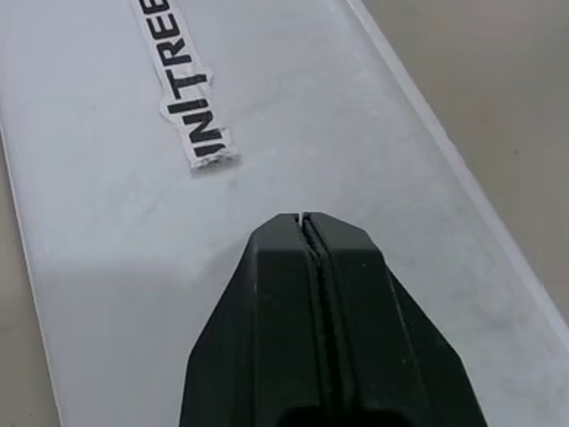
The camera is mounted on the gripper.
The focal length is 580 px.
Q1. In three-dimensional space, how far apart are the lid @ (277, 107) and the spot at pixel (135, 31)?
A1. 0.039 meters.

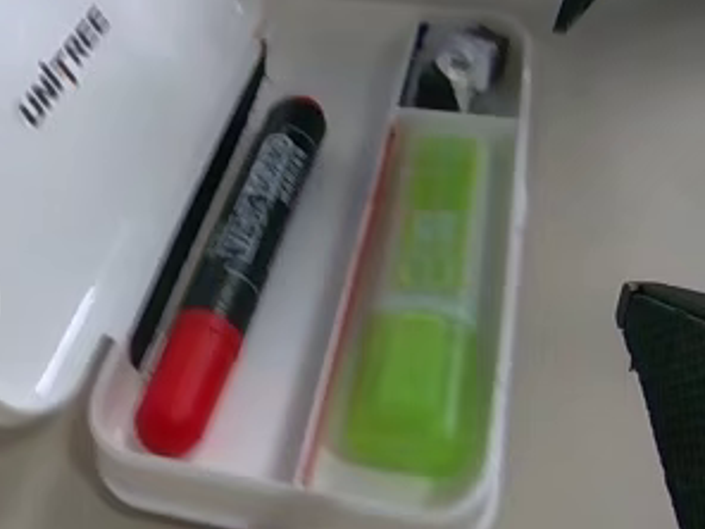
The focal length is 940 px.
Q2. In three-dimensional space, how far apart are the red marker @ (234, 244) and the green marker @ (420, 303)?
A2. 0.052 meters.

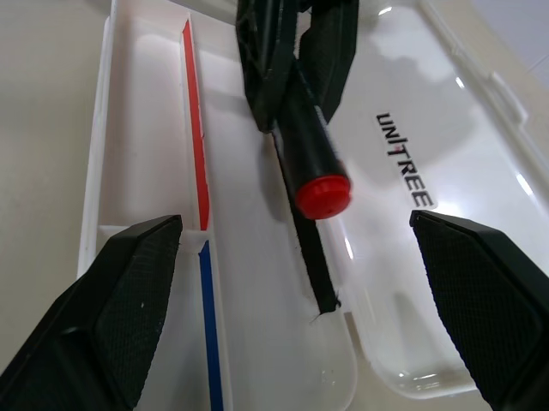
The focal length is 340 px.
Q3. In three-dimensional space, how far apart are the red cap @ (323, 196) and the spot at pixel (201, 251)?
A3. 0.054 meters.

